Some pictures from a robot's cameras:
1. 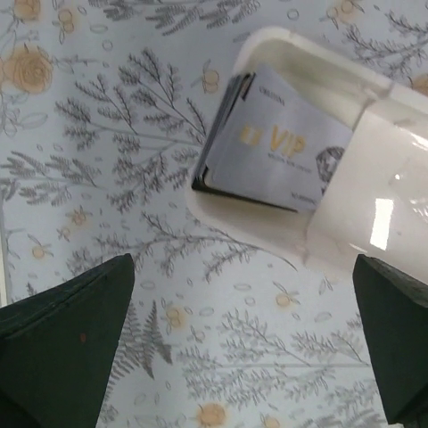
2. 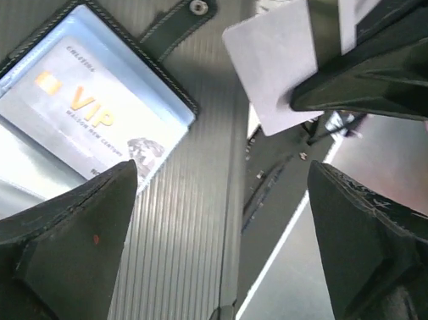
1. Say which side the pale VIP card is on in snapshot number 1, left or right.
right
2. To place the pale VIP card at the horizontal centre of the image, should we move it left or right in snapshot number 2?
right
